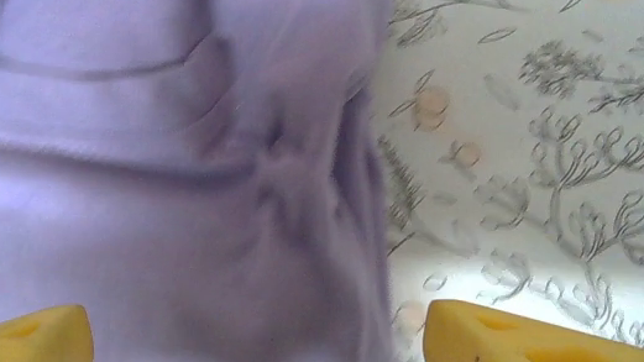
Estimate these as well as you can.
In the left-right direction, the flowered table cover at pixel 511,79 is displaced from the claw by 82 millimetres right.
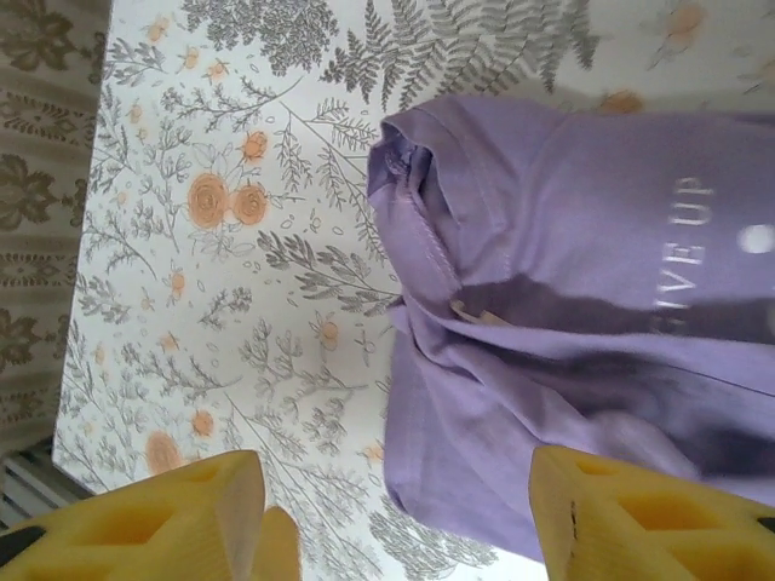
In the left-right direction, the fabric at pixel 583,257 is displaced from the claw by 74 millimetres right.
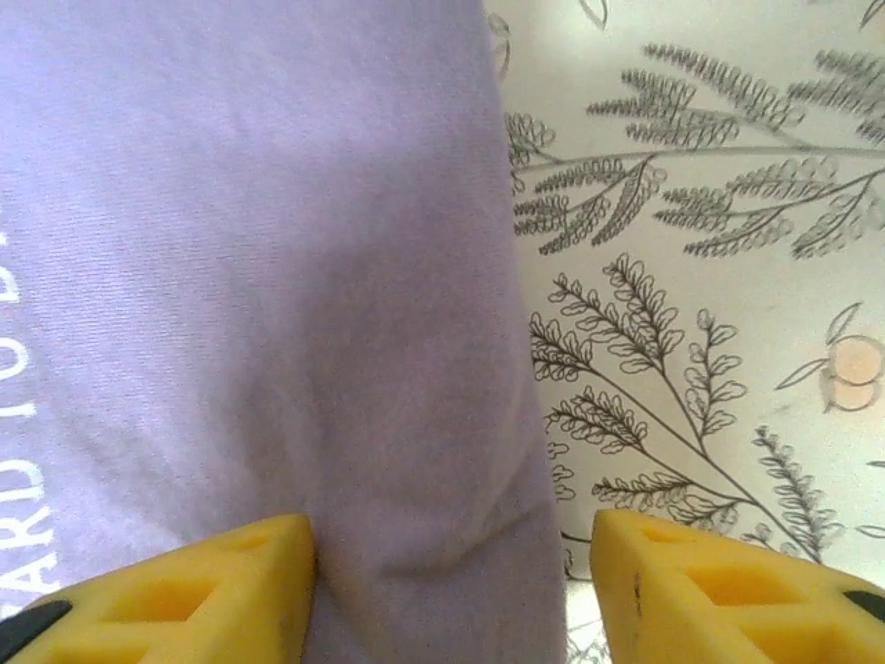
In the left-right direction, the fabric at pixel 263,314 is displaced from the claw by 35 millimetres left.
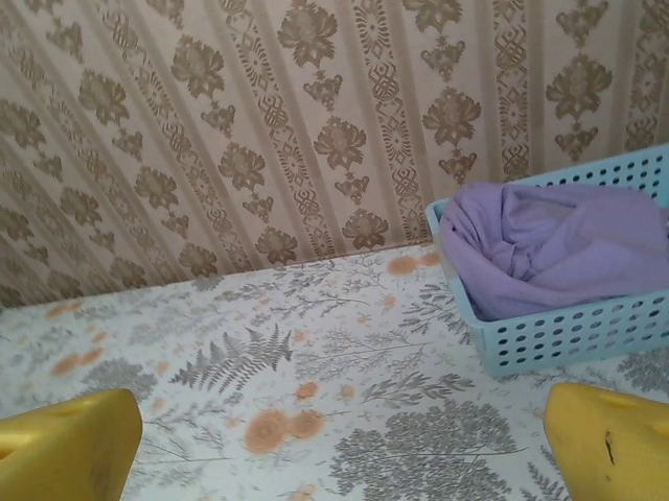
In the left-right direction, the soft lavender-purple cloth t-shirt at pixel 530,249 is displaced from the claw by 188 millimetres right.
